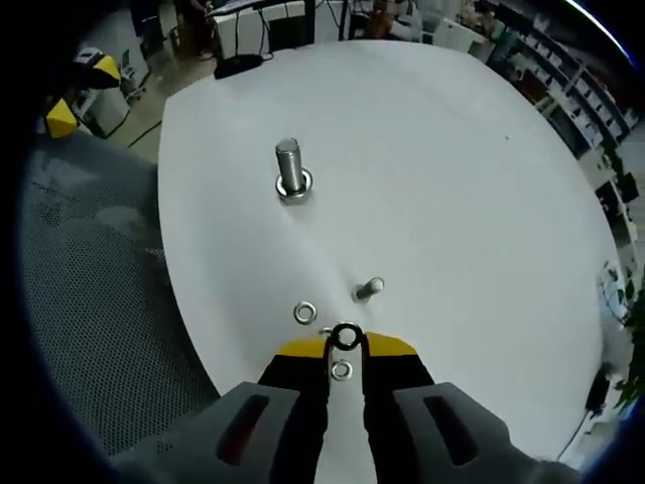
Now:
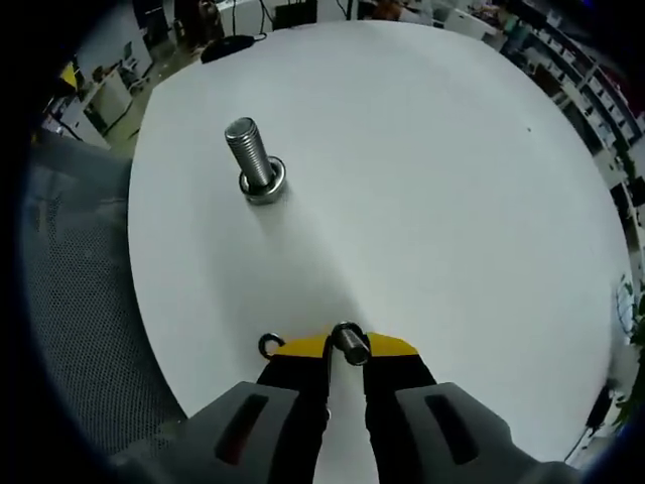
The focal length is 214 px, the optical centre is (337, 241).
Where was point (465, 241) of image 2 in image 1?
[451, 233]
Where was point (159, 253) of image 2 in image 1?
[196, 246]
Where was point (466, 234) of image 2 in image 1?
[452, 228]
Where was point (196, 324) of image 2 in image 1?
[234, 304]
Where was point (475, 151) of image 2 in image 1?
[459, 162]
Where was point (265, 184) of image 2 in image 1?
[297, 189]
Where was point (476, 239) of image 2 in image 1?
[460, 232]
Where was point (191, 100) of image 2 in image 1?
[212, 112]
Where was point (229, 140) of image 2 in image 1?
[278, 154]
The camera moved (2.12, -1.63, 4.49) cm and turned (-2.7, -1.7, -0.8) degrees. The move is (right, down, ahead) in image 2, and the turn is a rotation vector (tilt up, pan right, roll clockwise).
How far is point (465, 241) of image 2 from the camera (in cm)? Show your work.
Match in image 1: (451, 233)
Lens distortion: too large to triangulate
Depth by eye ≈ 15.6 cm
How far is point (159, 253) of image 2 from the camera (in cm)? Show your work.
Match in image 1: (196, 246)
Lens distortion: too large to triangulate
Depth by eye ≈ 14.0 cm
